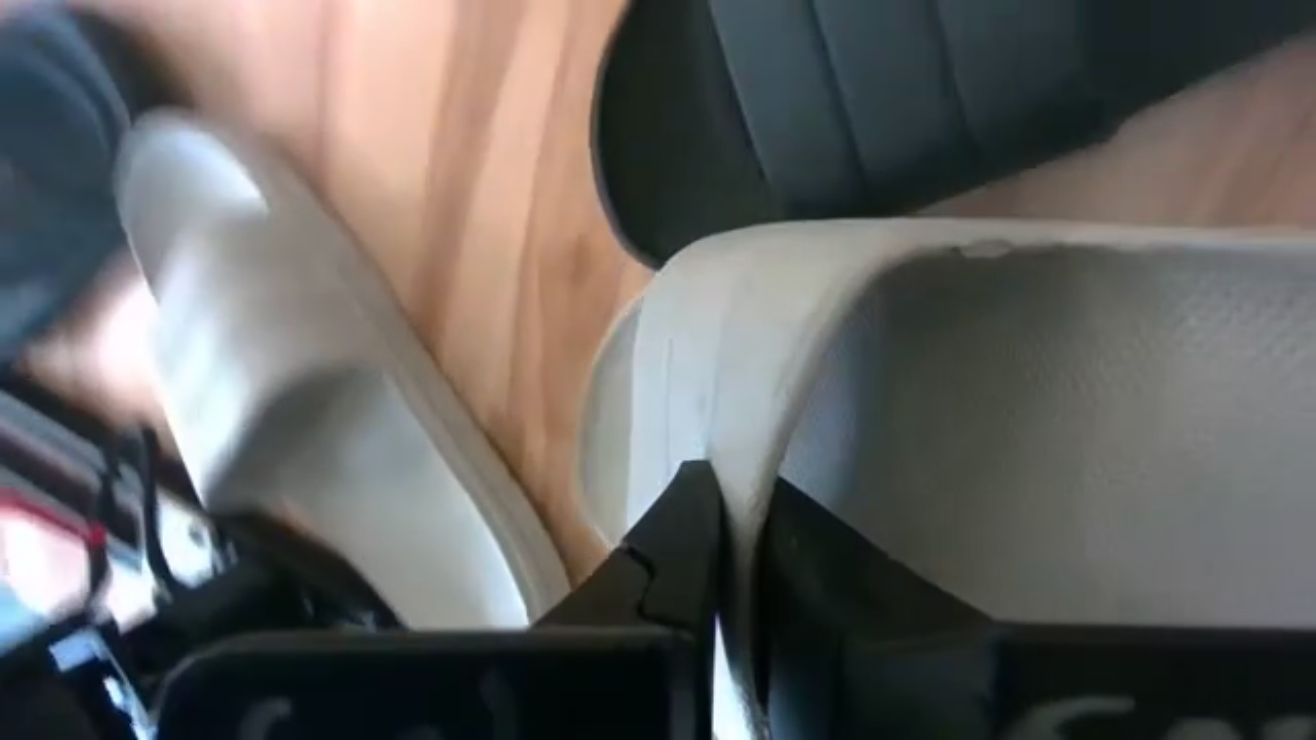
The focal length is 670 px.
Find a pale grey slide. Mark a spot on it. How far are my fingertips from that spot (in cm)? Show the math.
Where the fingertips would meet: pixel (725, 492), depth ~ 11.0 cm
Pale grey slide: pixel (325, 432), depth ~ 26.2 cm
Ahead = object depth - fingertip depth = 26.2 - 11.0 = 15.2 cm
Right of the fingertips ~ -14.4 cm
Down from the fingertips ~ 0.3 cm
Distance = sqrt(ahead**2 + right**2 + down**2) = sqrt(15.2**2 + (-14.4)**2 + 0.3**2) = 20.9 cm
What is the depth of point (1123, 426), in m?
0.15
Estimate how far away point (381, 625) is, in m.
0.30
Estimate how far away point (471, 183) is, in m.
0.25
